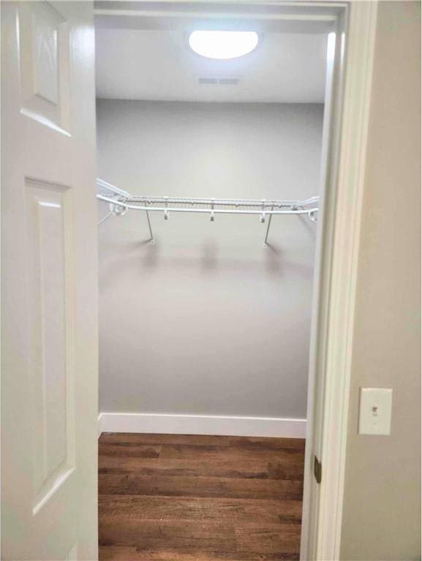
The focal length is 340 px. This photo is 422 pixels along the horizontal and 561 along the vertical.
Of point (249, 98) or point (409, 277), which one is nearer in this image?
point (409, 277)

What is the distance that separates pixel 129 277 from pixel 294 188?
4.47 ft

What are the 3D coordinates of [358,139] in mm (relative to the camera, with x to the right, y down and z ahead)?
(344, -328, 798)

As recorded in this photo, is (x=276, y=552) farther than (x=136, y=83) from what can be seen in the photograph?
No

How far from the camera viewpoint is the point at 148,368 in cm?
262

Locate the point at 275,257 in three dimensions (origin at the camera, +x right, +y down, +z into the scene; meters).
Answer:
(0.47, -0.17, 2.50)

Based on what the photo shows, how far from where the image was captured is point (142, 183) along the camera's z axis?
2459mm

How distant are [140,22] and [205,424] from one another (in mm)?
2522

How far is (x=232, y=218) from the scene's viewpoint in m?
2.47

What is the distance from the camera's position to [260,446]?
253cm

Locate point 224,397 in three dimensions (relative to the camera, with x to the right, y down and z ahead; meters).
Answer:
(0.10, 0.91, 2.64)

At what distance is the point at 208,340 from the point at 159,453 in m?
0.86

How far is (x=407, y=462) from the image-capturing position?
2.86 ft

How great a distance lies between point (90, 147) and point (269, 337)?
2009 mm

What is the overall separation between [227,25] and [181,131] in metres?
1.62

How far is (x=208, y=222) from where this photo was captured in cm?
248

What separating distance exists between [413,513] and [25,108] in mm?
1283

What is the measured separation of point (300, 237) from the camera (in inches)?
97.7

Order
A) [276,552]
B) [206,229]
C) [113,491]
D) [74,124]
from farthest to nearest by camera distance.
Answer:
[206,229], [113,491], [276,552], [74,124]

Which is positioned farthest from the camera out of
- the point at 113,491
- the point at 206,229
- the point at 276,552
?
the point at 206,229

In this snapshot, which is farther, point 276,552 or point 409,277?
point 276,552

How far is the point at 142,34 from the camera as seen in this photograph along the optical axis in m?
1.55

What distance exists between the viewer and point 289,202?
2.32 metres
